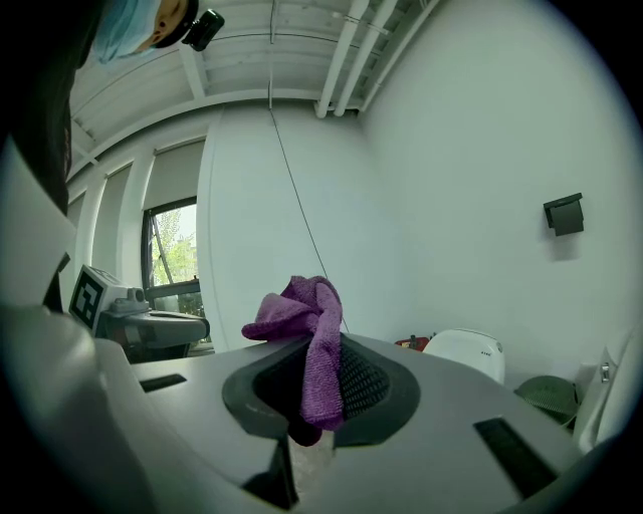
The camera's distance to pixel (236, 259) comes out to 90 centimeters.
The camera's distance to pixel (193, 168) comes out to 103 centimeters.
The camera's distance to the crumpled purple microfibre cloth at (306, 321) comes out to 11 centimeters.
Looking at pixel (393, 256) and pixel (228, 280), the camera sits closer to pixel (228, 280).
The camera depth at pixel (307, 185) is 110 centimeters.
